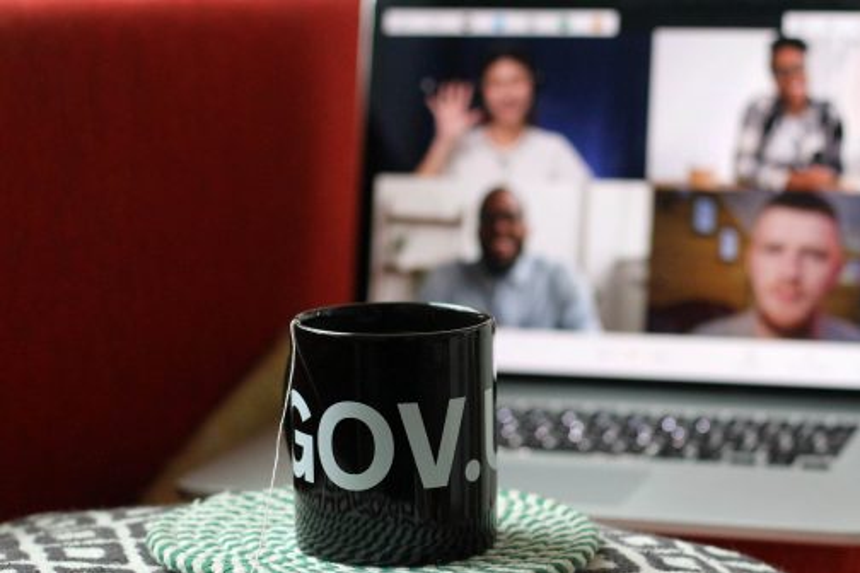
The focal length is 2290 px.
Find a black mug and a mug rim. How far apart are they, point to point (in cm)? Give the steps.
Black mug: at (395, 434), depth ≈ 88.8 cm
Mug rim: at (393, 306), depth ≈ 94.4 cm
Offset in the image plane ≈ 5.1 cm
Depth offset = 94.4 - 88.8 = 5.6 cm
Straight-line distance = √(offset in the image plane² + depth offset²) = √(5.1² + 5.6²) = 7.6 cm
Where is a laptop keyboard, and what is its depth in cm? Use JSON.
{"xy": [678, 435], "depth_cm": 131.0}
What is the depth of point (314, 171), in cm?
148.4
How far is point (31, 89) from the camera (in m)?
1.11
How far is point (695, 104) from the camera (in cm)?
143.4
